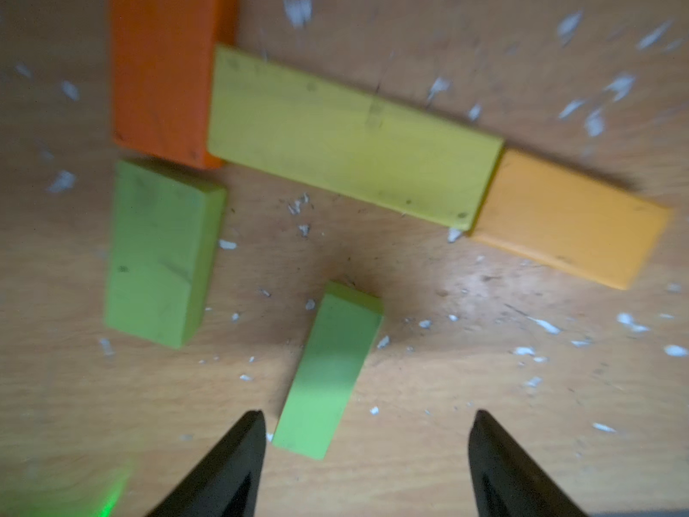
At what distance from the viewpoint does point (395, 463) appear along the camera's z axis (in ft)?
0.48

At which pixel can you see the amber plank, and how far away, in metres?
[572, 218], 0.091 metres

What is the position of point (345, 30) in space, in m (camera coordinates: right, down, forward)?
(0.001, -0.067, 0.091)

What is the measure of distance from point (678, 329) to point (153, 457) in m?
0.25

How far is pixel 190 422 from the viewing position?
144mm

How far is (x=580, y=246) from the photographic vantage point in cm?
9.3

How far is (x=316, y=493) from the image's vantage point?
157 mm

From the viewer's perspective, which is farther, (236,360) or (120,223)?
(236,360)

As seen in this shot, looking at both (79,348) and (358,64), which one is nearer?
(358,64)

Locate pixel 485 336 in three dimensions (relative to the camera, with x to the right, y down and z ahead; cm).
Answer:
(6.0, 3.1, 12.0)

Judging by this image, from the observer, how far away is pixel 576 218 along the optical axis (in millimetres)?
91

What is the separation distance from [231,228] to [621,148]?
0.14 metres

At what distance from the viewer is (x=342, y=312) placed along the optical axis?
107mm

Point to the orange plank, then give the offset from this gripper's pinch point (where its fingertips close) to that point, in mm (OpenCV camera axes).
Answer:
(160, 80), offset (-59, -100, -7)

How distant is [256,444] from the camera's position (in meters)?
0.09

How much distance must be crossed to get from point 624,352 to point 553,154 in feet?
0.29

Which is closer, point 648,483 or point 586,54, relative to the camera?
point 586,54

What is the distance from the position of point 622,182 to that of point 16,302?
0.24m

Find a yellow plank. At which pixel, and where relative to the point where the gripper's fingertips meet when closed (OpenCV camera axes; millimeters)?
(348, 139), offset (-4, -85, -6)

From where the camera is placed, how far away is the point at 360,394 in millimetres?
134
